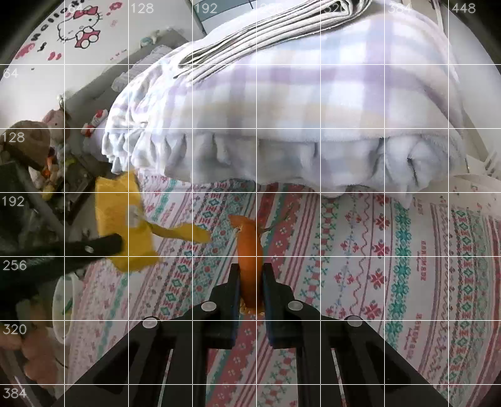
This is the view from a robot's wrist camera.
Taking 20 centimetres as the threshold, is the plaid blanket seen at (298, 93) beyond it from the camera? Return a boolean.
False

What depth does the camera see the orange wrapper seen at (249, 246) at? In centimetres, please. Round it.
11 centimetres, roughly.

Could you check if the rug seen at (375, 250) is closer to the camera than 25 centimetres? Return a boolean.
True

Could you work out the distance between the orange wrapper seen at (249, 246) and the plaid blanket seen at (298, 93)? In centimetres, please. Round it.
Roughly 11 centimetres.

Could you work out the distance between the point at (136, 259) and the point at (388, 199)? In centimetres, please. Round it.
roughly 25 centimetres

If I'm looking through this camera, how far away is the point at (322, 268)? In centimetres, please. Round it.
I'd say 16 centimetres.

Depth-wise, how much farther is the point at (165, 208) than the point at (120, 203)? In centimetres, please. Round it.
9 centimetres, approximately.

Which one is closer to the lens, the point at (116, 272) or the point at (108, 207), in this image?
That would be the point at (108, 207).

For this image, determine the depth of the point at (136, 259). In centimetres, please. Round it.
Roughly 14 centimetres.

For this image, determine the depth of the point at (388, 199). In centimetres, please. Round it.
16 centimetres.

